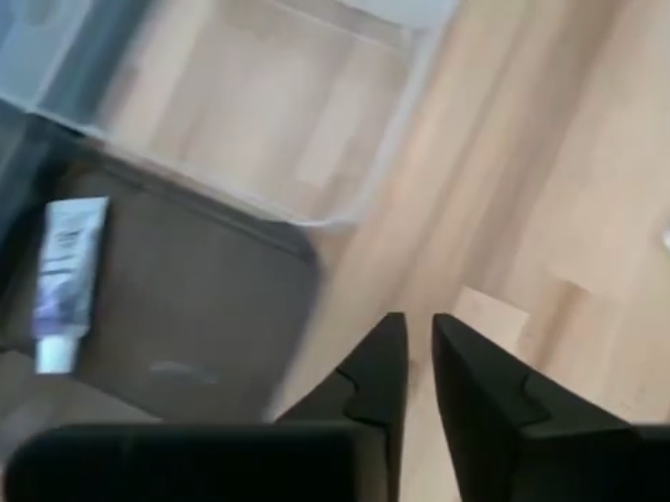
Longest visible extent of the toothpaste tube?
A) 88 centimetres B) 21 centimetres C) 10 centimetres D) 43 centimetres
C
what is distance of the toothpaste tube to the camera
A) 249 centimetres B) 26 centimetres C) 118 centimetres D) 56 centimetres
B
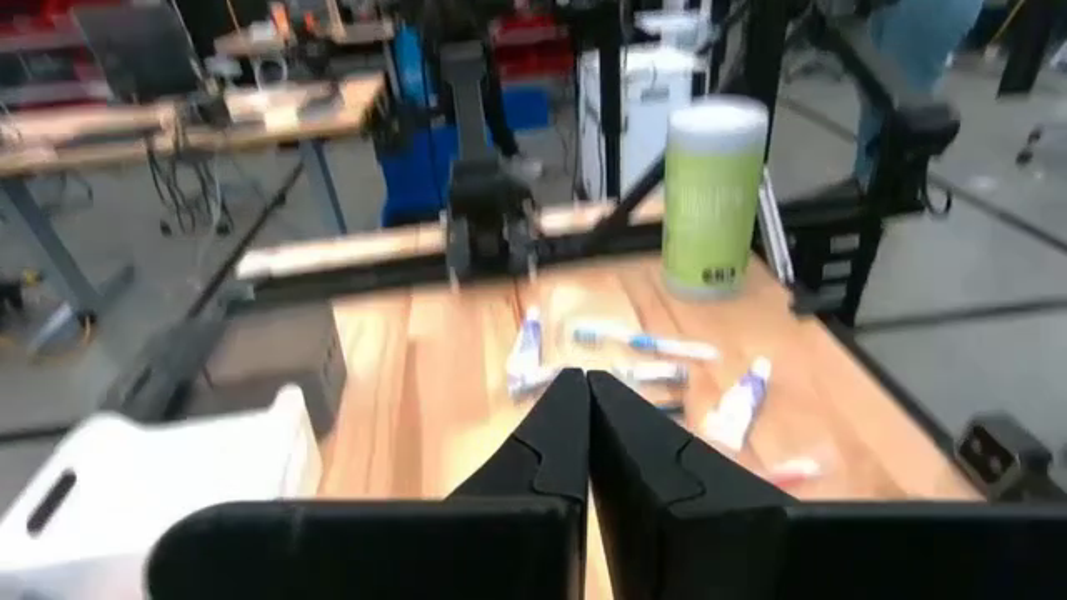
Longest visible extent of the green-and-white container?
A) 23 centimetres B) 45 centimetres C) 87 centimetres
A
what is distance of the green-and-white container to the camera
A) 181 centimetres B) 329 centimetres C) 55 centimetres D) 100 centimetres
C
